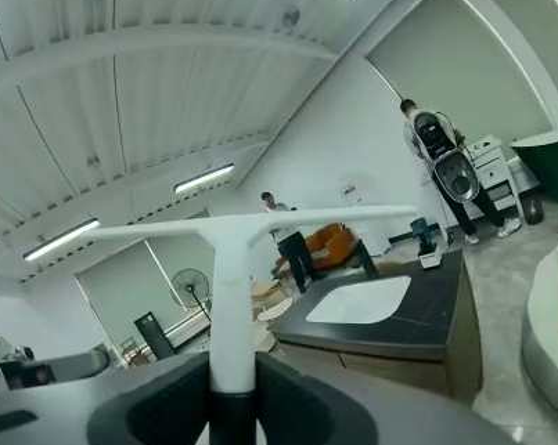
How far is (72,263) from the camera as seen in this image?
111.21 inches

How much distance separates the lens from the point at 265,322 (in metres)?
2.037

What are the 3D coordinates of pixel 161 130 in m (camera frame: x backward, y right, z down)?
(-2.129, -1.316, -1.127)

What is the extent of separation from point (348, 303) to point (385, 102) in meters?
2.830

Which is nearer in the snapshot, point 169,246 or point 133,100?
point 133,100

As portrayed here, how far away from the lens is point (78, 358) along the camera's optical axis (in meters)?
0.133

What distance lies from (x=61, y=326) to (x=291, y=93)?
19.475ft

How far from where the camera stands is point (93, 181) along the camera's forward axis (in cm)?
193.7

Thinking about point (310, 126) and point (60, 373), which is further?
point (310, 126)

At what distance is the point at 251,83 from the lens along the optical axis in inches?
95.47

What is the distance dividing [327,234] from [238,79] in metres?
2.876

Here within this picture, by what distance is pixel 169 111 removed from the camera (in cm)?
195.4

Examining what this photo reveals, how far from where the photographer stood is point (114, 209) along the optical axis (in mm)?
2805

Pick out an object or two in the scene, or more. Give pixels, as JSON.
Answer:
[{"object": "handle", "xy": [231, 332]}]

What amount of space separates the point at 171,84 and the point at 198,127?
90.4 cm

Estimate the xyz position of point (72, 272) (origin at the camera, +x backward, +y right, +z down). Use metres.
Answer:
(-2.775, -4.000, 0.884)

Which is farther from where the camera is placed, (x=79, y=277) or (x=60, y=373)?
(x=79, y=277)

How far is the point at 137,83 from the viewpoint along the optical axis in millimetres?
1392
